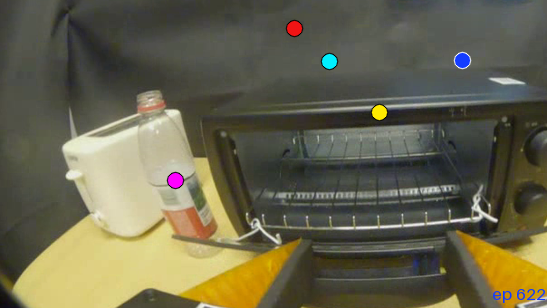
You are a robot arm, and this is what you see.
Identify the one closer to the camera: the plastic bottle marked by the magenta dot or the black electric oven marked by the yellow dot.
black electric oven
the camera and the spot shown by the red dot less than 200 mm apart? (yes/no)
no
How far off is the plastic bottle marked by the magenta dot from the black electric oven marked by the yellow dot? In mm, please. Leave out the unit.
244
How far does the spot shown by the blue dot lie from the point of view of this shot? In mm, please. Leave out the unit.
464
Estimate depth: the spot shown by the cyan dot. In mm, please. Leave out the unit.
558
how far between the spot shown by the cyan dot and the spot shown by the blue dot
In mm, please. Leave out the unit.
282
